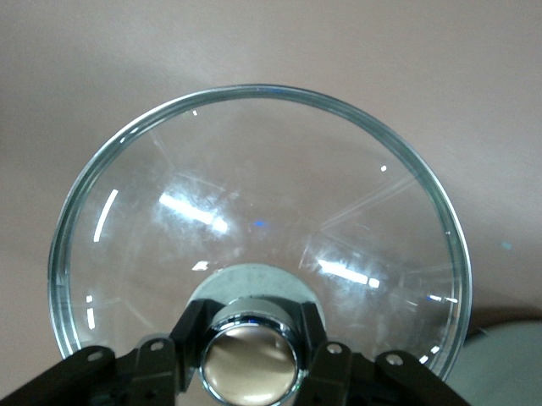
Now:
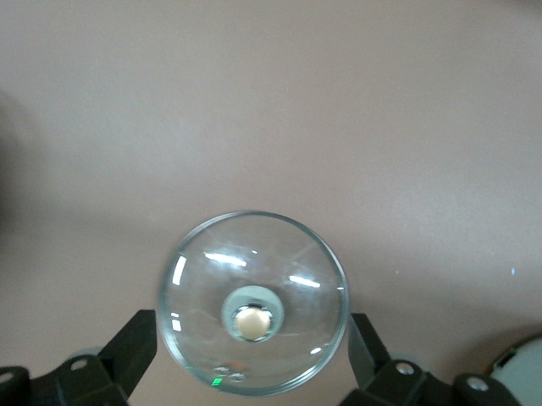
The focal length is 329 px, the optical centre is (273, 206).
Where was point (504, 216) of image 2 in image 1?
[509, 177]
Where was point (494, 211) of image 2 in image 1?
[497, 171]
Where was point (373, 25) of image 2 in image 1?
out of view
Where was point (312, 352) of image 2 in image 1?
hidden
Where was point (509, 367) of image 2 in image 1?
[469, 345]
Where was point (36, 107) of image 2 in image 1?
out of view
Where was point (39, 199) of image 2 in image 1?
out of view
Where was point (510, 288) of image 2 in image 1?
[496, 263]
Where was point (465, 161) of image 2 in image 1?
[473, 102]
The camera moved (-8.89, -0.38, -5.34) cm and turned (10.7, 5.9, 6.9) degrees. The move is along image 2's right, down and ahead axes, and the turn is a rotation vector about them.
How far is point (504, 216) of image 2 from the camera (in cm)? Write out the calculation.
Same point in image 1: (509, 177)
Lens distortion: small
Corrected for the turn = (509, 177) rotated by (-10.7, -5.9, -6.9) degrees = (459, 214)
Parallax in x = 459 - 504 = -45 px
Pixels from centre = 459 - 273 = 186 px
Depth = (focal length * move right - pixels from centre * move ahead) / parallax = (329 * (-8.89) - 186 * (-5.34)) / (-45) = (-2924.81 - (-993.24)) / (-45) = -1931.57 / (-45) = 42.9 cm
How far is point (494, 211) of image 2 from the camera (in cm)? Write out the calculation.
Same point in image 1: (497, 171)
Lens distortion: small
Corrected for the turn = (497, 171) rotated by (-10.7, -5.9, -6.9) degrees = (447, 210)
Parallax in x = 447 - 494 = -47 px
Pixels from centre = 447 - 273 = 174 px
Depth = (focal length * move right - pixels from centre * move ahead) / parallax = (329 * (-8.89) - 174 * (-5.34)) / (-47) = (-2924.81 - (-929.16)) / (-47) = -1995.65 / (-47) = 42.5 cm
